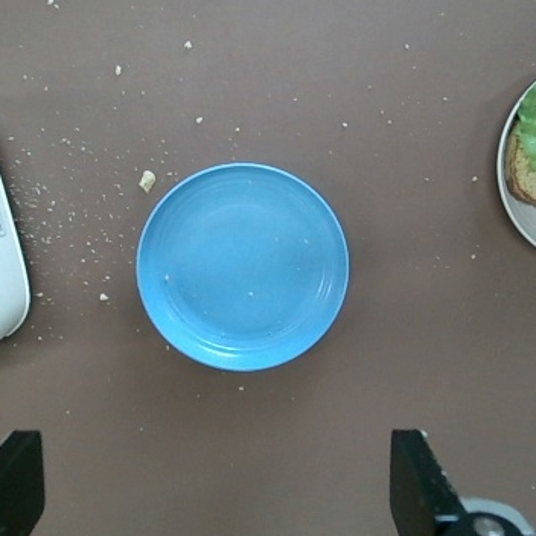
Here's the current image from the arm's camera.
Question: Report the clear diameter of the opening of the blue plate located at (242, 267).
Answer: 7.3 inches

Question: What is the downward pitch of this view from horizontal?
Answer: 77 degrees

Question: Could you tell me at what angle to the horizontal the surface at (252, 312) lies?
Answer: 2 degrees

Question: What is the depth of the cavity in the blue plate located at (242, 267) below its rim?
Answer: 0.6 inches

